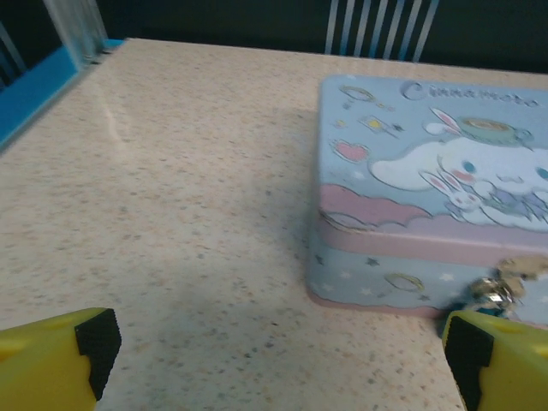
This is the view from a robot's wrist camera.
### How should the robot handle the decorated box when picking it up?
Grip it firmly but gently by its opposite sides, keeping it level and avoiding the clasp at the front.

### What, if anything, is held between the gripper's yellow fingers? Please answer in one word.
Nothing

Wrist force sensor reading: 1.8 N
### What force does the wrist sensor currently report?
1.8 N

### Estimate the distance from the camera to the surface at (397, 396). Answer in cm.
15.8 centimetres

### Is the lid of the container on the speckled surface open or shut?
It is shut.

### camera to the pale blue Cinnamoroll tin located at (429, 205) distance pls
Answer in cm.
14.1 centimetres

